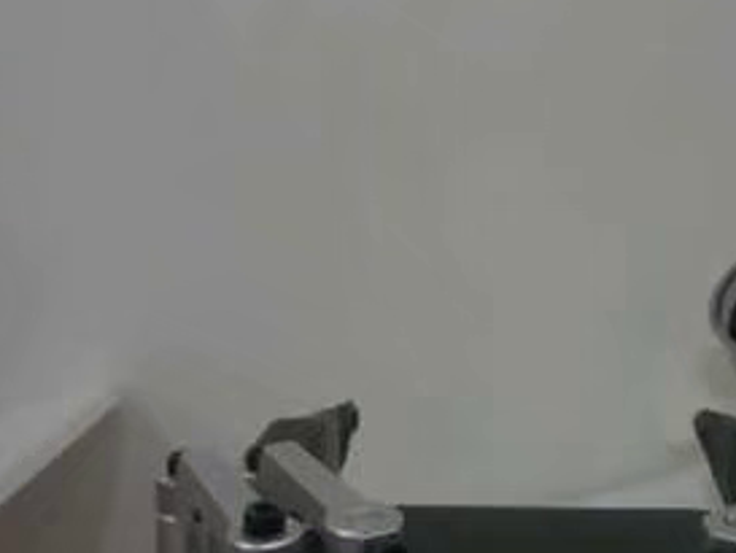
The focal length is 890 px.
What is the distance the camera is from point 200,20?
0.687 metres

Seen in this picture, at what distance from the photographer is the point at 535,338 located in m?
0.700

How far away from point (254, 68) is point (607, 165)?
11.02 inches

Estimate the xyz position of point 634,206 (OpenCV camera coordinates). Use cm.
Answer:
(20.6, -5.4, 66.5)

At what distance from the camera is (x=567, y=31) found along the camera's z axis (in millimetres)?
644

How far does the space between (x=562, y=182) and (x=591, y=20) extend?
124 millimetres

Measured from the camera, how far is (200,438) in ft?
2.499

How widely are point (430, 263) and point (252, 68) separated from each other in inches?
7.94

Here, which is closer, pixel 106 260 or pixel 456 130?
pixel 456 130

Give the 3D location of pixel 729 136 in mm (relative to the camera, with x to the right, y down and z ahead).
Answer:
(275, -106, 642)

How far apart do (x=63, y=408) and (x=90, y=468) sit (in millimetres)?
67

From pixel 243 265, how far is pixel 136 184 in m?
0.104

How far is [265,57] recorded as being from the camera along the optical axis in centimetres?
68.5

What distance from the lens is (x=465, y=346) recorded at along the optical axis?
0.710 metres

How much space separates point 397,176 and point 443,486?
10.07 inches

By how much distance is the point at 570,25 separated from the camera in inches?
25.29

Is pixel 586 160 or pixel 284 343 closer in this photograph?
pixel 586 160

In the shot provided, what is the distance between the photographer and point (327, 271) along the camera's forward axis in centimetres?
71.4

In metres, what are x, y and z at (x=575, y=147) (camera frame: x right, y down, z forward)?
(0.159, -0.099, 0.662)

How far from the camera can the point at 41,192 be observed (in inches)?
29.02
